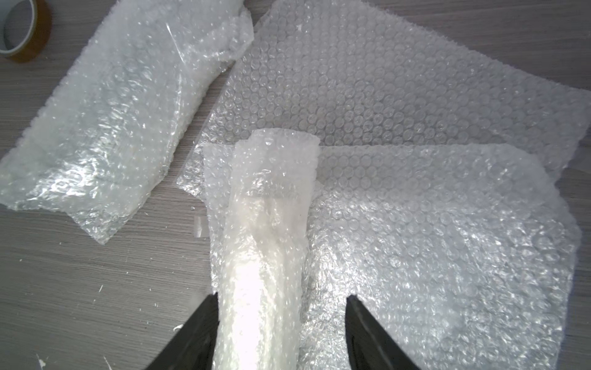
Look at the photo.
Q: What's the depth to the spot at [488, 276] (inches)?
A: 6.8 in
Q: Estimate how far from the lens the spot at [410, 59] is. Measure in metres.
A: 0.191 m
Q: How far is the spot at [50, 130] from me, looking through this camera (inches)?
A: 6.1 in
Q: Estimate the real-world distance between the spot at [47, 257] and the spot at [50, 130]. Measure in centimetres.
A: 21.7 cm
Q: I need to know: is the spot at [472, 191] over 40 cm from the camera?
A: no
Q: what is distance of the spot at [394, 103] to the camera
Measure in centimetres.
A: 19.2 cm
